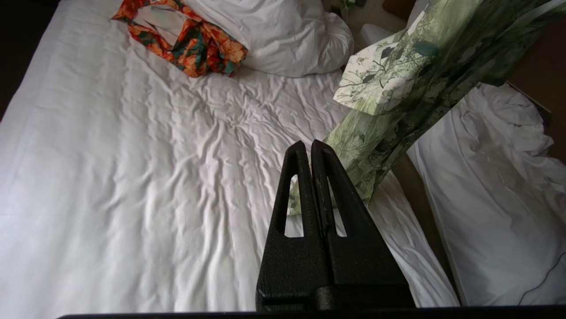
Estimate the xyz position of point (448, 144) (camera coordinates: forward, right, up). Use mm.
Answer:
(1434, 841, 96)

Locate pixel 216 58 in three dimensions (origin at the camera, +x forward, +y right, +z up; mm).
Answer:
(975, -229, 359)

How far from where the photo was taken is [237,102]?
0.99 m

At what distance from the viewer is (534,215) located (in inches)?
48.88

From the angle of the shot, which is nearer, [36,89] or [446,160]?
[36,89]

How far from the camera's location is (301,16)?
1096mm

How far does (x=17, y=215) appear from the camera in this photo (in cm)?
51.8

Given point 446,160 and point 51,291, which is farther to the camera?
point 446,160

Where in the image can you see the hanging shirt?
[398, 89]

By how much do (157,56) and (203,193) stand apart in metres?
0.54

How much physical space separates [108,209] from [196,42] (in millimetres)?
609

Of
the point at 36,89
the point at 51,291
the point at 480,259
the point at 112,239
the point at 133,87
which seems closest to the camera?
the point at 51,291

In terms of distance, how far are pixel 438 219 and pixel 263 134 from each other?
3.477ft

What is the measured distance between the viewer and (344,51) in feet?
4.46

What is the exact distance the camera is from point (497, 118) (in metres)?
1.66

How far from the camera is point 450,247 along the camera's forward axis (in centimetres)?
137.4

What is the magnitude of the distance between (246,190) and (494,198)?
3.880 feet

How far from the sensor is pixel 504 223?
4.020ft

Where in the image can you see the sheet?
[133, 177]
